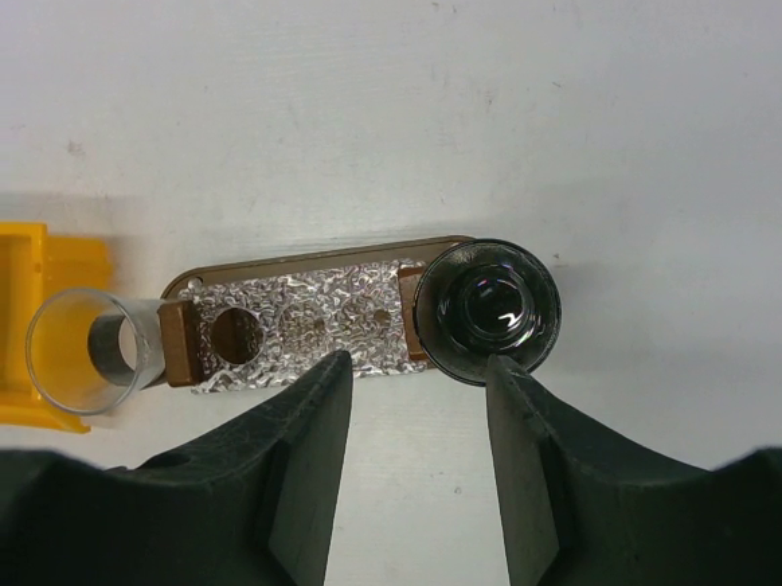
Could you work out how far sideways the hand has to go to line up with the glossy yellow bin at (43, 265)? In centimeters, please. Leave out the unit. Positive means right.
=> -29.2
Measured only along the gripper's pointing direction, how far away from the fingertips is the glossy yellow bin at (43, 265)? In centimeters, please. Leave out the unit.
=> 19.7
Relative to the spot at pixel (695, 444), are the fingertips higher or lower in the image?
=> higher
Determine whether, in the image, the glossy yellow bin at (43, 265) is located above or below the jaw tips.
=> above
